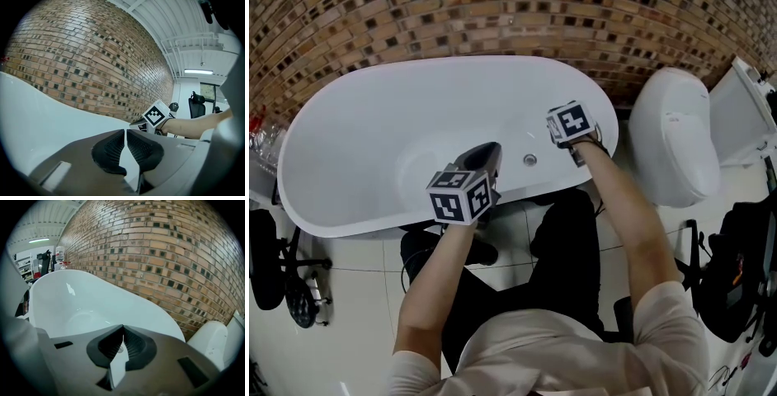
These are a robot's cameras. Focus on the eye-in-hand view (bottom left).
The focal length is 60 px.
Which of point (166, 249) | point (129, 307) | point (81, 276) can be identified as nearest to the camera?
point (166, 249)

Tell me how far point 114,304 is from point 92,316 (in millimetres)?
335

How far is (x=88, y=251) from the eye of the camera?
59.5cm

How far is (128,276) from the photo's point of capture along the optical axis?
486 millimetres

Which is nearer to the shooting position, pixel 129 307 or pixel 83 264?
pixel 129 307

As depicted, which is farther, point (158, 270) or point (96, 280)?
point (96, 280)

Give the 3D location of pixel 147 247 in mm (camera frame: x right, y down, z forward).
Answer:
(178, -354, 324)

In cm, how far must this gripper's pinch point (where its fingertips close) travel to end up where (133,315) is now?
41.7

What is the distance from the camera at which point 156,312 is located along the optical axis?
0.376 meters

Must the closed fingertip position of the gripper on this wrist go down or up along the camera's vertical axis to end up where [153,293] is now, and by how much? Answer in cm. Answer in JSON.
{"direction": "up", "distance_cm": 8.2}

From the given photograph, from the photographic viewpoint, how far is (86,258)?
661 mm

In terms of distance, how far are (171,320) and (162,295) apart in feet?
0.655

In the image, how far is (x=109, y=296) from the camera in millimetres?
582

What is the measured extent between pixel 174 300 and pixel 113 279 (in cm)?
57.7

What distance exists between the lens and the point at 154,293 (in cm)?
42.7

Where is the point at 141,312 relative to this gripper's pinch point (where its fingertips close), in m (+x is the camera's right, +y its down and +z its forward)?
(0.166, 0.075, 0.348)

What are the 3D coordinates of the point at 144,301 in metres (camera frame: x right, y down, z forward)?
(0.170, 0.035, 0.438)

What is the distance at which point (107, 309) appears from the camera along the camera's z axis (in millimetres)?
611

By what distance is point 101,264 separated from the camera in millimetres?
569

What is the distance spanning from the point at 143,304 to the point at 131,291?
154 millimetres

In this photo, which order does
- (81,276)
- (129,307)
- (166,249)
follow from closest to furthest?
1. (166,249)
2. (129,307)
3. (81,276)

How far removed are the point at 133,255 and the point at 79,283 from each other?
719 millimetres

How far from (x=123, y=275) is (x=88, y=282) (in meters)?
0.452

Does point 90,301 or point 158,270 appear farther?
point 90,301

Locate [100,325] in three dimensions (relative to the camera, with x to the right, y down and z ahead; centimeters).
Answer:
(-23.8, 31.6, 58.0)

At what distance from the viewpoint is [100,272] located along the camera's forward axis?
0.619m

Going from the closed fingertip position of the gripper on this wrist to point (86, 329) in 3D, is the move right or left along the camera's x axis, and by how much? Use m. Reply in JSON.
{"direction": "left", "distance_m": 0.391}
